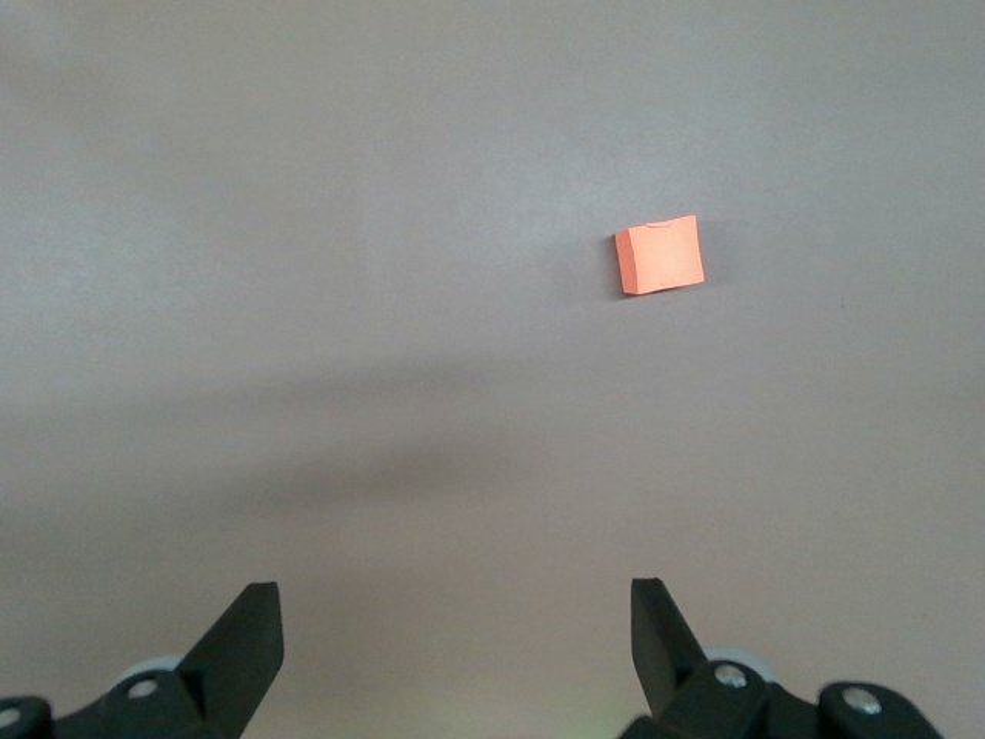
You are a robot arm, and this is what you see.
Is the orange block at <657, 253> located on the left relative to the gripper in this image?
No

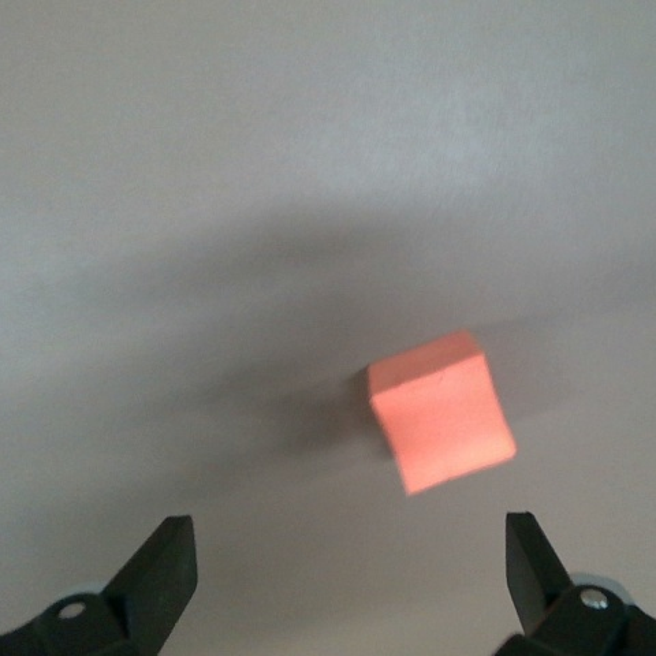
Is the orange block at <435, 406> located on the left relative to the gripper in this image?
No

